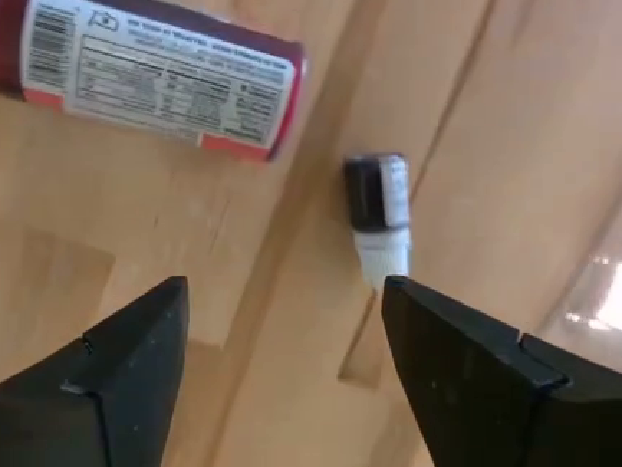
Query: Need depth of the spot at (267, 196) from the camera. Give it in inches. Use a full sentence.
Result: The camera sees the spot at (267, 196) at a depth of 6.1 in.
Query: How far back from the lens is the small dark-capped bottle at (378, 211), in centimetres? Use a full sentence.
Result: From the viewpoint of this photo, the small dark-capped bottle at (378, 211) is 14.9 cm away.
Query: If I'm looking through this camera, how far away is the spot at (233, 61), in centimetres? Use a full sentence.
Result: The range from the camera to the spot at (233, 61) is 11.2 cm.
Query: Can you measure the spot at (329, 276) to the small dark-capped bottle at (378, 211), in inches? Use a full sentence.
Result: The segment joining the spot at (329, 276) and the small dark-capped bottle at (378, 211) has a length of 1.2 in.
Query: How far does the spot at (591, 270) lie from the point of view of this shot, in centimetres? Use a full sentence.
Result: The camera is separated from the spot at (591, 270) by 19.6 cm.
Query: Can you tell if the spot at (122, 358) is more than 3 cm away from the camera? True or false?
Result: True
